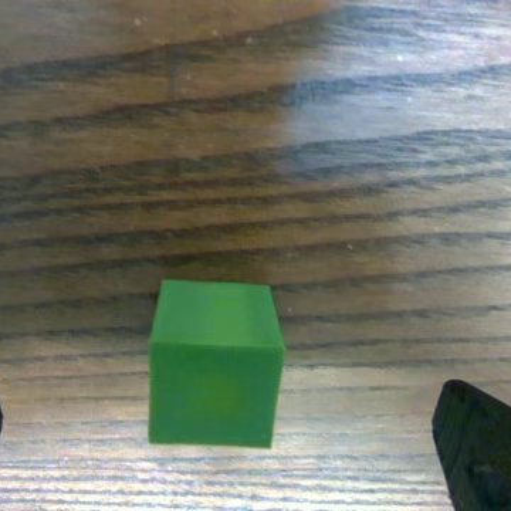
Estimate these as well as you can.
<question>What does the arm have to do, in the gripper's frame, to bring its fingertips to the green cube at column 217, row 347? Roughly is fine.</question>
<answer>0 cm right, then 2 cm up, then 0 cm back</answer>
